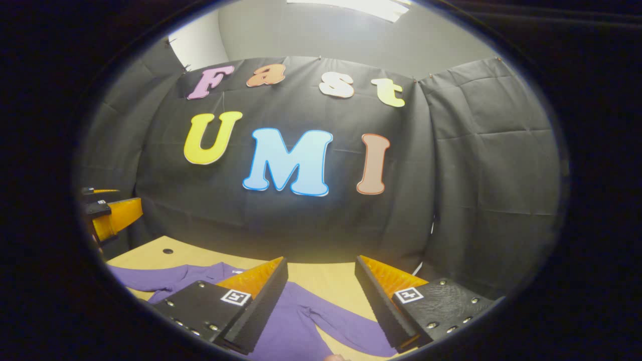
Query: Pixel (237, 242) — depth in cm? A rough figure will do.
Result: 59
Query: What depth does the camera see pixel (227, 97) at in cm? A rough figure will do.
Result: 62
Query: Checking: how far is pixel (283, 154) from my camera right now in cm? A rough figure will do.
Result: 63
